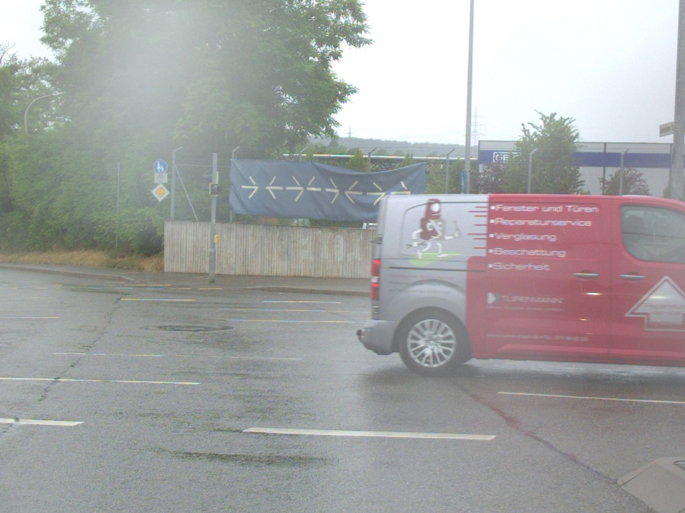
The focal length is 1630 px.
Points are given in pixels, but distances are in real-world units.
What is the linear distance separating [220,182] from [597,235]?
115ft

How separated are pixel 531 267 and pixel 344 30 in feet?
114

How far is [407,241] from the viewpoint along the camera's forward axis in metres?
16.2

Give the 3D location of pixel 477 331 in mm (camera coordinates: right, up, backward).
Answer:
(1328, -732, -16040)

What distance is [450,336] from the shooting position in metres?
16.1

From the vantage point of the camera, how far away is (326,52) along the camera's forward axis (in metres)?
48.7

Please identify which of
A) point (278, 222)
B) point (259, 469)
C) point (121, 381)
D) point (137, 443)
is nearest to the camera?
point (259, 469)

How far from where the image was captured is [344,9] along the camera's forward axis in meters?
50.2

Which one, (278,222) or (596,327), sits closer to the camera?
(596,327)

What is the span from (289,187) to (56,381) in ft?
93.9

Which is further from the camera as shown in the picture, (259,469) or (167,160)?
(167,160)

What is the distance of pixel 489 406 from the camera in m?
13.7

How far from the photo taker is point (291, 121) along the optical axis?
49.9 m

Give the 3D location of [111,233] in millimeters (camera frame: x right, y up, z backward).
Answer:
(-8707, 868, -61478)

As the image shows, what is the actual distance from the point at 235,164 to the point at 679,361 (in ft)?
111

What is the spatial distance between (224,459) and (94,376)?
6.12 metres

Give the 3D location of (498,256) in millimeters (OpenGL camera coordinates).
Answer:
(1525, -1, -16015)

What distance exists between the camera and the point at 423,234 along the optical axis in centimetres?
1622

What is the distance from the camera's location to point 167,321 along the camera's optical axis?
2529 centimetres

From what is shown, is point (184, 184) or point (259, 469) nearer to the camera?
point (259, 469)

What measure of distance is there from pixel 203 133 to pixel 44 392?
3423 centimetres

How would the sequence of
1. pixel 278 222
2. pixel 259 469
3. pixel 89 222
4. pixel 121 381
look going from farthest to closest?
pixel 89 222 → pixel 278 222 → pixel 121 381 → pixel 259 469

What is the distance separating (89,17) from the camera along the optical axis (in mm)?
58468
